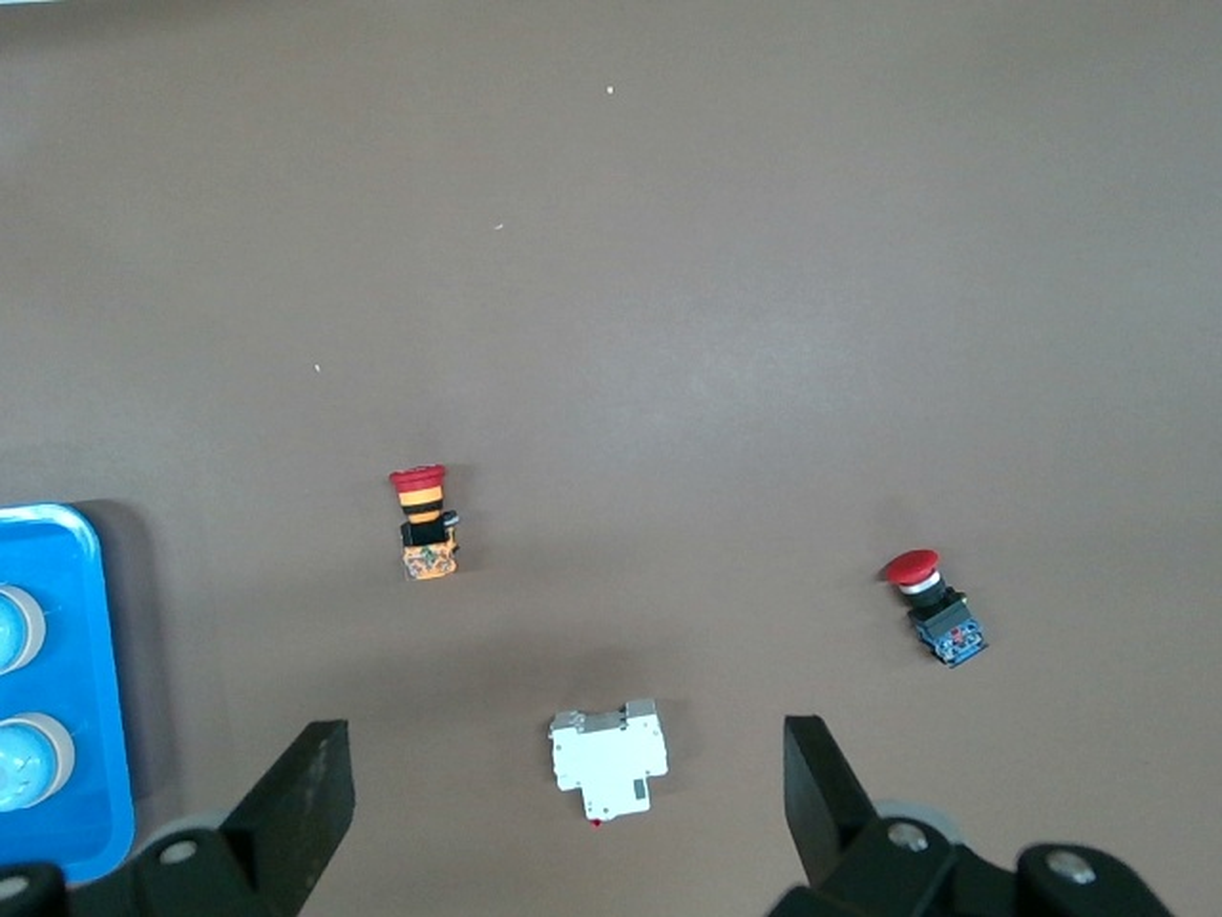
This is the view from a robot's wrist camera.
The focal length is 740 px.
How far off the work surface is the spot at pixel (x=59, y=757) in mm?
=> 19mm.
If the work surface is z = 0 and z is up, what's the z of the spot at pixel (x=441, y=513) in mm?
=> 22mm.
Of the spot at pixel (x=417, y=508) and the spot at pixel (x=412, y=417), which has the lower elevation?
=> The spot at pixel (x=412, y=417).
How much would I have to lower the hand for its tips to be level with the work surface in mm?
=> 375mm.
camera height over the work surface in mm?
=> 538mm.
